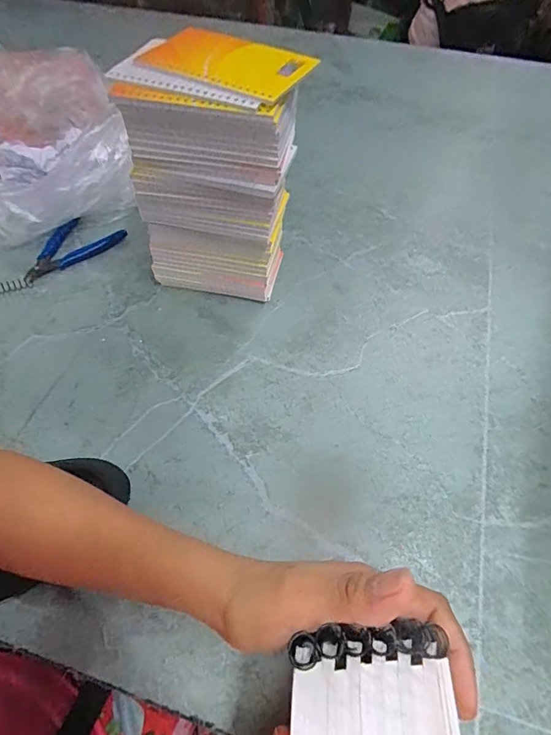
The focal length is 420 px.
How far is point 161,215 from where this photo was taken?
0.432 metres

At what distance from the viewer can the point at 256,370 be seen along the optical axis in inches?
17.11

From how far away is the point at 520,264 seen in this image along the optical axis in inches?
21.50

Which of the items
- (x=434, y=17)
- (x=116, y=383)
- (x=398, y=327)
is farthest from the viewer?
(x=434, y=17)

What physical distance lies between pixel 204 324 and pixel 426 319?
253 millimetres

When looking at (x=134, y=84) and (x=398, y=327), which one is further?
(x=398, y=327)

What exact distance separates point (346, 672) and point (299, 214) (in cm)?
53.3

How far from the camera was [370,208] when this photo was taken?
24.33 inches

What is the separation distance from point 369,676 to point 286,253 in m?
0.464

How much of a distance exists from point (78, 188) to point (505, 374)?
1.782 feet

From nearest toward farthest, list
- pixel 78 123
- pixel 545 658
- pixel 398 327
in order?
pixel 545 658, pixel 398 327, pixel 78 123

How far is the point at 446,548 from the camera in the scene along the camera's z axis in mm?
340

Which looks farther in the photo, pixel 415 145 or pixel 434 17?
pixel 434 17

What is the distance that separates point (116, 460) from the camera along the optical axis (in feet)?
1.236

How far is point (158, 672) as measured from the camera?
291 mm

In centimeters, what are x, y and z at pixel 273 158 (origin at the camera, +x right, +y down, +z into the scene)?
(-0.1, -17.5, 35.3)

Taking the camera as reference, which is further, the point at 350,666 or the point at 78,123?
the point at 78,123

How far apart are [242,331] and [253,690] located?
317mm

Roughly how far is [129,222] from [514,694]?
2.052ft

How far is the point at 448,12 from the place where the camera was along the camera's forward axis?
1442mm

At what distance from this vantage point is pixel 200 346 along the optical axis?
45.3cm

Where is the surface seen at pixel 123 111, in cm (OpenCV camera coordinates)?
(-13.1, -22.0, 36.2)

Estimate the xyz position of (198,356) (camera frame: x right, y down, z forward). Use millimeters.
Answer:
(-82, -12, 446)
